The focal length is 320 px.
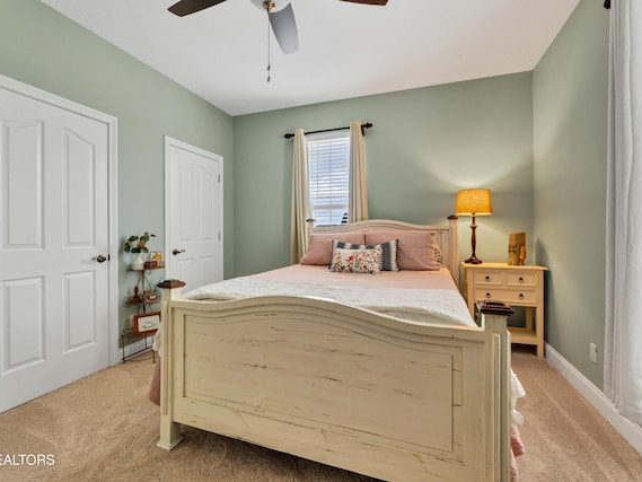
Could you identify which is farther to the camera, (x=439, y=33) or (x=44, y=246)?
(x=439, y=33)

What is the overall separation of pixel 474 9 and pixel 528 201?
5.90ft

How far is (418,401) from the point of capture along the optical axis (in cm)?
115

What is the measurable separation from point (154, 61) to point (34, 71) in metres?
1.01

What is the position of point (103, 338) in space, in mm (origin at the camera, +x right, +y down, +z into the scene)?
(-1740, 775, 2486)

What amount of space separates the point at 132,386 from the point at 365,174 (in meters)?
2.86

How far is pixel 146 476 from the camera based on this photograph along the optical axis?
1353 millimetres

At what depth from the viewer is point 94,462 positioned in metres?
1.44

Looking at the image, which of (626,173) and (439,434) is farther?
(626,173)

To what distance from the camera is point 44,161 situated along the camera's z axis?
2074 mm

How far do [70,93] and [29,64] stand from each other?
26 cm

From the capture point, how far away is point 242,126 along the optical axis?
13.5 ft

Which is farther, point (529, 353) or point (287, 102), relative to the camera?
point (287, 102)

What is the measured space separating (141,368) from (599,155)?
3495 mm

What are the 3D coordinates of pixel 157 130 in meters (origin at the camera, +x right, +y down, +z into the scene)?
(-1.56, -1.06, 2.99)

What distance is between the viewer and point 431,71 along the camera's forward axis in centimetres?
307

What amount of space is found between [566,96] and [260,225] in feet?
10.6

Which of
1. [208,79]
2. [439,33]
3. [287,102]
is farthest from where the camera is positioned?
[287,102]

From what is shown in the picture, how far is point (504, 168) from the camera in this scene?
319 cm

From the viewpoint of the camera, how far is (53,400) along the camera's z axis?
6.54 feet

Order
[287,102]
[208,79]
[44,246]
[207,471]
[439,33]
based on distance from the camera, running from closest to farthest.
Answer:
[207,471], [44,246], [439,33], [208,79], [287,102]

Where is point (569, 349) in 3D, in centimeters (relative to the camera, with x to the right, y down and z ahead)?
(179, 78, 233)

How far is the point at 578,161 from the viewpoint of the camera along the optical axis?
7.21ft
